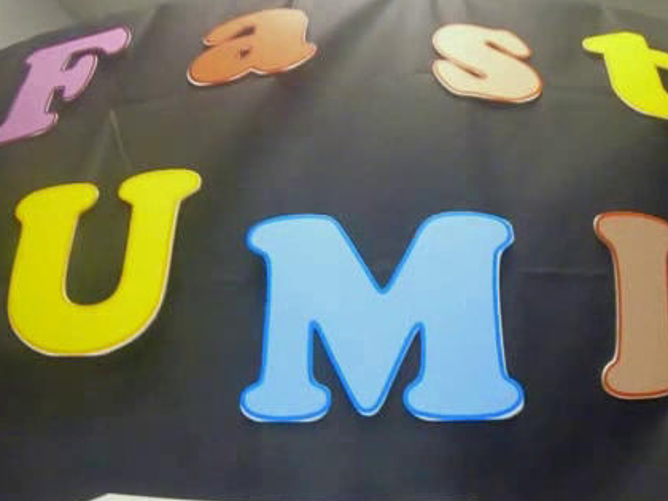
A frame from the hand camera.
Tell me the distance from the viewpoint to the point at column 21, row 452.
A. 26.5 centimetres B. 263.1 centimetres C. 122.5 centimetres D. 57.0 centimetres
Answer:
D
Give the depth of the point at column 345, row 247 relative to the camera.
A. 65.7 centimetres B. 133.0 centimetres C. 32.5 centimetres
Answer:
A
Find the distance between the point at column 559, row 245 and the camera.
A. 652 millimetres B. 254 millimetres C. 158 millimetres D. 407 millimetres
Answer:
A
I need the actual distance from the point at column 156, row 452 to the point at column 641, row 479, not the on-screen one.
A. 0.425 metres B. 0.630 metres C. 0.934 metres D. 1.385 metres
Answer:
B
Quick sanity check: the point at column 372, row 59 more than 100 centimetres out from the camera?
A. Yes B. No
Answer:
B
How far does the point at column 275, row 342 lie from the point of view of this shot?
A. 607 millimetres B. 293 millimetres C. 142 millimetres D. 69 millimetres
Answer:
A
